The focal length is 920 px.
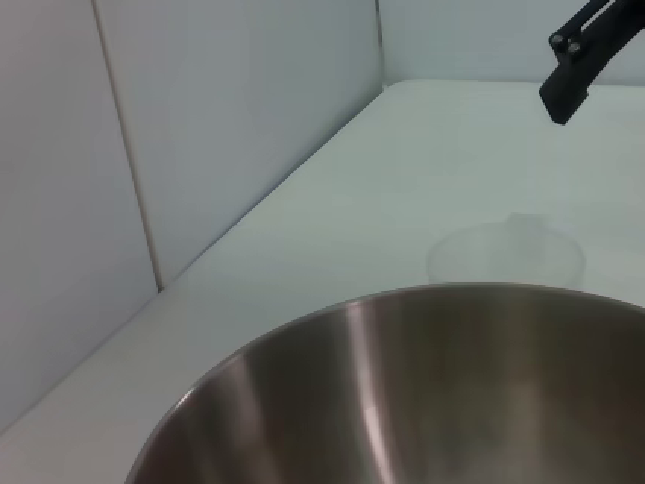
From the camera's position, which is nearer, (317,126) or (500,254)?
(500,254)

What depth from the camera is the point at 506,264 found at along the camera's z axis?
0.564 meters

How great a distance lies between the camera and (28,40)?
45.3 centimetres

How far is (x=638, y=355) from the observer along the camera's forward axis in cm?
36.1

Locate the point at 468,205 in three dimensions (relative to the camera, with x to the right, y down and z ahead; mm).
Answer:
(101, -25, 638)

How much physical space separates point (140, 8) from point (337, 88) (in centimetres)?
28.2

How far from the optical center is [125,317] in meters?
0.557

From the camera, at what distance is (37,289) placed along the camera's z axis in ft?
1.592

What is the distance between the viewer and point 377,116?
806 mm

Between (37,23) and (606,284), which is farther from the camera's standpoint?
(606,284)

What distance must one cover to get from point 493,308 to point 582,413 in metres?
0.054

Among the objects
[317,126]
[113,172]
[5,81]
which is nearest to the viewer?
[5,81]

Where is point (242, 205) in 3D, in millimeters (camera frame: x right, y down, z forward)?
(-58, -26, 663)

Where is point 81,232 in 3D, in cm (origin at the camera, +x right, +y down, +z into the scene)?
(-13.3, -0.5, 51.0)

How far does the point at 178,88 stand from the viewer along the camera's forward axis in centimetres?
57.2

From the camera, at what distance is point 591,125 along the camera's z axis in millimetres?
733

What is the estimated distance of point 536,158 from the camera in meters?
0.691

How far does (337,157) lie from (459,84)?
17.6 cm

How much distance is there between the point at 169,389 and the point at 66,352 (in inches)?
2.53

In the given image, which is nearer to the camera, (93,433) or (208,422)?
(208,422)

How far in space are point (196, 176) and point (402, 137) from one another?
0.715 feet

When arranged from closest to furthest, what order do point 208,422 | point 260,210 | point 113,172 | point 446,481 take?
point 208,422
point 446,481
point 113,172
point 260,210

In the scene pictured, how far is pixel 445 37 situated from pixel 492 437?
20.46 inches
